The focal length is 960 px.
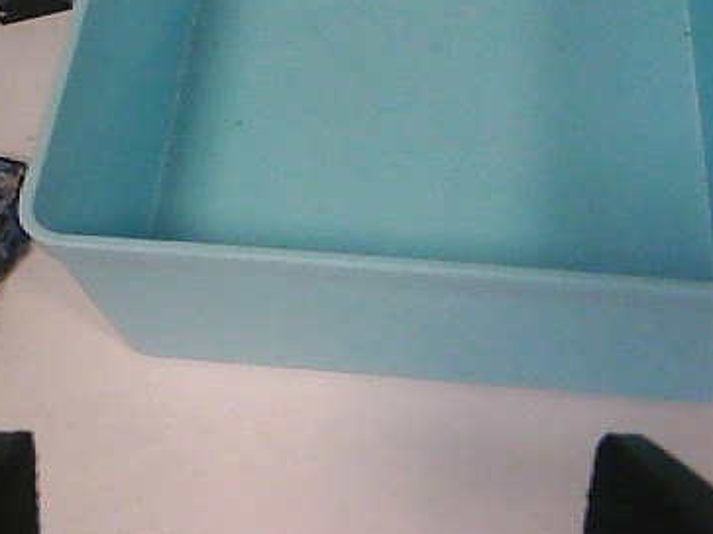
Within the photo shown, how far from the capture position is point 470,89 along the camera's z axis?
1.341 ft

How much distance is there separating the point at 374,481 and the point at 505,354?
6.5 centimetres

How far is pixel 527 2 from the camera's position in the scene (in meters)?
0.43

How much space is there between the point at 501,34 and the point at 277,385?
0.609 ft

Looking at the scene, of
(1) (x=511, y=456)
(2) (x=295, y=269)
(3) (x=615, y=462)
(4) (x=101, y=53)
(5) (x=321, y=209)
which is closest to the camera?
(3) (x=615, y=462)

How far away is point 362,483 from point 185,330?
8.1cm

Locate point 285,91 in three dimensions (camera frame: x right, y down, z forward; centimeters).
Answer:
(-3.0, -7.4, 40.6)

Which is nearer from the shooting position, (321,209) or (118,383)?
(118,383)

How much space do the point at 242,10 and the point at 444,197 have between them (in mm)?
128

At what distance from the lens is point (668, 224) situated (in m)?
0.38

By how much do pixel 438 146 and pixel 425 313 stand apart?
0.13 metres

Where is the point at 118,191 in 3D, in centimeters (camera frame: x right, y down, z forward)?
(-8.4, -2.7, 33.7)

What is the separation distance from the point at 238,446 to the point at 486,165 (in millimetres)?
149

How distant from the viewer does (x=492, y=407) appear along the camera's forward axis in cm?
34.7

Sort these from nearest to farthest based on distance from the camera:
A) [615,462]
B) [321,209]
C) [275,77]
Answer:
[615,462]
[321,209]
[275,77]

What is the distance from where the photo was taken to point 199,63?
1.354 ft

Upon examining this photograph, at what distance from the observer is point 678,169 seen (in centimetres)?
39.2

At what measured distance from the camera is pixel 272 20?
16.69 inches

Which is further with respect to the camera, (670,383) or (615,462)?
(670,383)

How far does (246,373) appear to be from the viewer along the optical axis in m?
0.35

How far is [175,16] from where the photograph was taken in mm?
399

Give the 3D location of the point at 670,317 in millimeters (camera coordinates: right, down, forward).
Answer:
(87, 14, 273)

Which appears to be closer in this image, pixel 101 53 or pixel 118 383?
pixel 101 53
